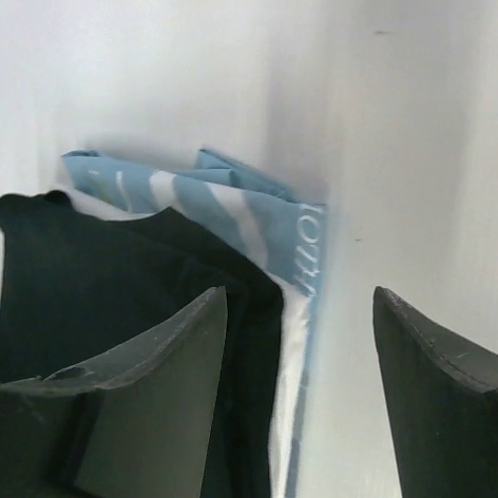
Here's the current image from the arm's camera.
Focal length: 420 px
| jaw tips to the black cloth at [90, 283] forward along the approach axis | 3.0 in |
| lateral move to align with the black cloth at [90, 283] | left 5.7 in |
